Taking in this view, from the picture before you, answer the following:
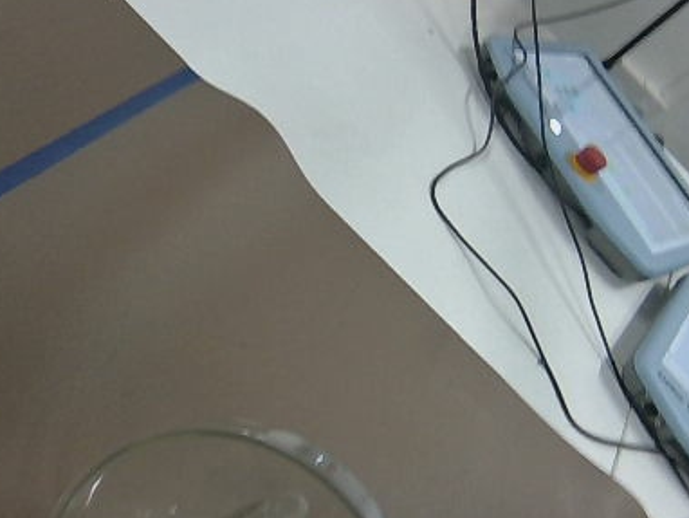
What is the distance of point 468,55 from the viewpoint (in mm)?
883

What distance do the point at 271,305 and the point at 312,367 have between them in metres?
0.034

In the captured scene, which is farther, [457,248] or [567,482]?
[457,248]

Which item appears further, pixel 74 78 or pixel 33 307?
pixel 74 78

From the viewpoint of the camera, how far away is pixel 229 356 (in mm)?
360

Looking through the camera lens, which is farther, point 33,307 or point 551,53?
point 551,53

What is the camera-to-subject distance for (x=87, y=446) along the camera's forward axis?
0.981 ft

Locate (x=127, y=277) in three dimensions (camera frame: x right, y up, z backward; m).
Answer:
(-0.092, -0.008, -0.349)

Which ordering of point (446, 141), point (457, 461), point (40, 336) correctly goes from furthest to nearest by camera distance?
point (446, 141), point (457, 461), point (40, 336)

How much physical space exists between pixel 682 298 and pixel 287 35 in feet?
1.422

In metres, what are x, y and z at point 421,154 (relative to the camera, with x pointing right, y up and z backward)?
(0.065, 0.089, -0.730)

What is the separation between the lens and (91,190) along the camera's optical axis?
0.363 meters

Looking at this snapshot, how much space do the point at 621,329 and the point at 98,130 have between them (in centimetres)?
53.9

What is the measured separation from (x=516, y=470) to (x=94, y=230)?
24.0 centimetres

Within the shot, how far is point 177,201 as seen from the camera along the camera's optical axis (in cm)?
39.0

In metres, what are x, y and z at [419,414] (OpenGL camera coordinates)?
(0.036, -0.076, -0.409)

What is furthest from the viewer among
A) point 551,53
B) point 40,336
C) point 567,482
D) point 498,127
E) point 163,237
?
point 551,53

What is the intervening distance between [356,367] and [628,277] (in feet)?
1.574

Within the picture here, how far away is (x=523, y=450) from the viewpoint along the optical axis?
0.440m

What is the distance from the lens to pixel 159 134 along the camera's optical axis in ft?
1.329

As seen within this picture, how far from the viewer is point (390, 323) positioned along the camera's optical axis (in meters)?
0.431

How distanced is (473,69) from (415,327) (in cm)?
49.5

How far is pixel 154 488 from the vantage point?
0.306 metres
